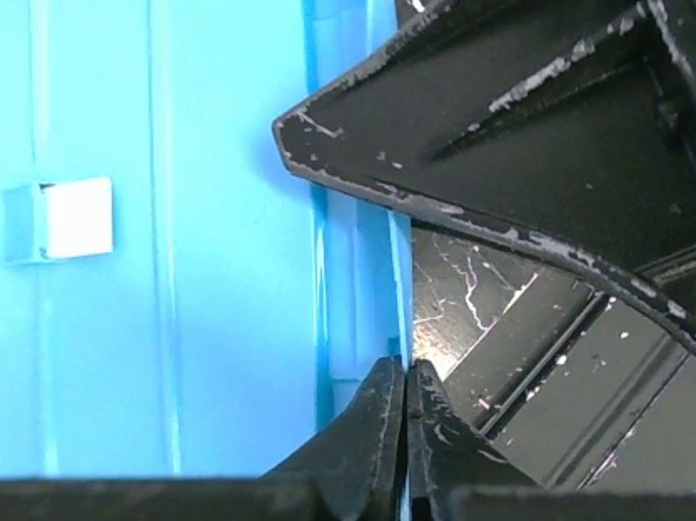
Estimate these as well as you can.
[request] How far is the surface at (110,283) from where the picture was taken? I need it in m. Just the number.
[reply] 0.166
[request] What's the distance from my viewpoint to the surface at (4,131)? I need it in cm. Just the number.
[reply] 17.5
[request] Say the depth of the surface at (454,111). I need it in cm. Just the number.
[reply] 12.1
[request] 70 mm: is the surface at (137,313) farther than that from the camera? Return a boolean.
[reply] True
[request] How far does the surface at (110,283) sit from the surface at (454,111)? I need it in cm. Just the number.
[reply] 9.6
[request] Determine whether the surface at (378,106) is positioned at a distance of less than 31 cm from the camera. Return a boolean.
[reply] True
